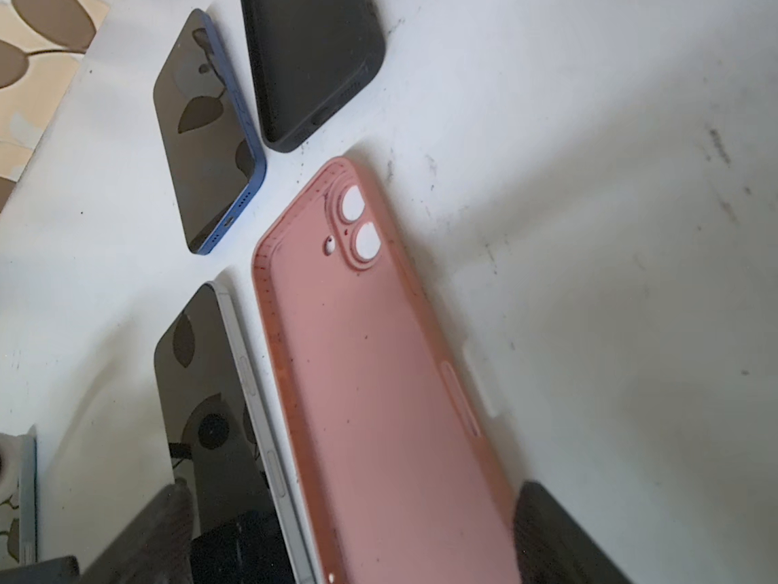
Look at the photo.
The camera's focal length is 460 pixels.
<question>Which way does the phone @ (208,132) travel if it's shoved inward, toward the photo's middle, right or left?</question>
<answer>right</answer>
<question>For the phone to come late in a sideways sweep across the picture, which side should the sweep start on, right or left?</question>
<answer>right</answer>
